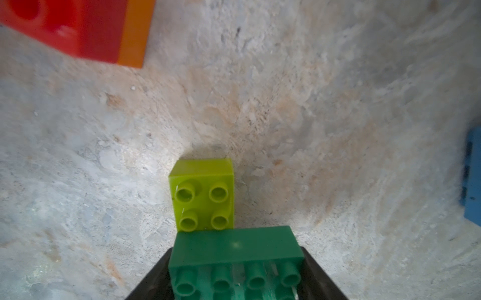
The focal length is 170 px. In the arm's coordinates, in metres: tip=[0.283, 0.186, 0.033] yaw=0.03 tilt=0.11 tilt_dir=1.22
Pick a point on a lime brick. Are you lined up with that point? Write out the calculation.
Lime brick: pixel (203, 192)
Where the gripper would land: (232, 222)
Gap right in the picture: about -0.016 m
Gap up in the picture: about 0.037 m
Picture right, in the arm's axes = (cos(yaw), sin(yaw)) = (cos(0.03), sin(0.03)) = (1.000, 0.030)
Picture up, in the arm's axes = (-sin(yaw), cos(yaw)) = (-0.030, 1.000)
Move = gap right * picture right + gap up * picture up = -0.016 * (1.000, 0.030) + 0.037 * (-0.030, 1.000) = (-0.017, 0.037) m
Target = tip + move = (0.283, 0.186) + (-0.017, 0.037) = (0.266, 0.223) m
Length of the move = sqrt((-0.017)^2 + 0.037^2) = 0.041 m
Lined up (within 0.02 m)? 0.041 >= 0.02, so no
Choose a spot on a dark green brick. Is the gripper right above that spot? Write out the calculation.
Dark green brick: pixel (235, 249)
Where the gripper would land: (232, 222)
Gap right in the picture: about -0.001 m
Gap up in the picture: about 0.015 m (measured parallel to the ground, though from here the point appears below the landing spot)
Picture right, in the arm's axes = (cos(yaw), sin(yaw)) = (cos(0.03), sin(0.03)) = (1.000, 0.030)
Picture up, in the arm's axes = (-sin(yaw), cos(yaw)) = (-0.030, 1.000)
Move = gap right * picture right + gap up * picture up = -0.001 * (1.000, 0.030) + 0.015 * (-0.030, 1.000) = (-0.001, 0.015) m
Target = tip + move = (0.283, 0.186) + (-0.001, 0.015) = (0.282, 0.201) m
Length of the move = sqrt((-0.001)^2 + 0.015^2) = 0.015 m
Lined up (within 0.02 m)? 0.015 < 0.02, so yes
